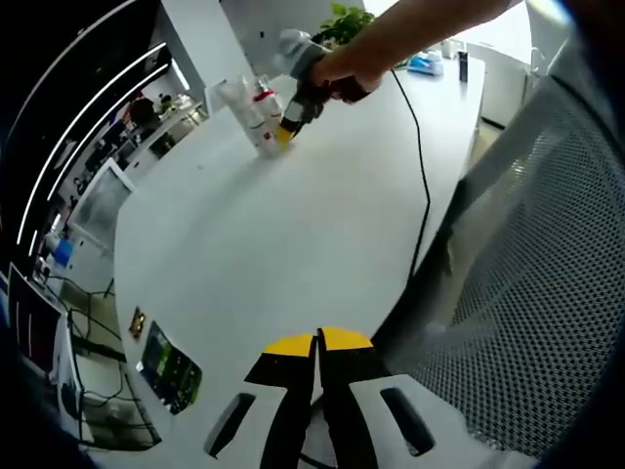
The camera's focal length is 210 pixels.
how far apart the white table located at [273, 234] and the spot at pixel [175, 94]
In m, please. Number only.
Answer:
6.047
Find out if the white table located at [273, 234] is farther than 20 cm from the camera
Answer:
yep
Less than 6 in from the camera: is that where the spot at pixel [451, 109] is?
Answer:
nope
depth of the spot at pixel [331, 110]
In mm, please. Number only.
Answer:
463
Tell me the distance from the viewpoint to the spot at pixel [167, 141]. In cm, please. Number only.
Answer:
286.7
